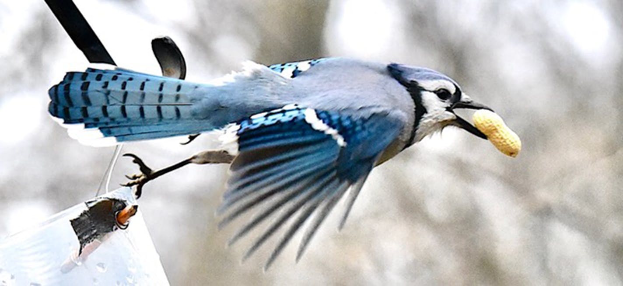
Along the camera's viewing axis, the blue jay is 0.757m out.
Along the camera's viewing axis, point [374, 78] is 0.819m out.
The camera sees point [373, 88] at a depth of 0.808m.
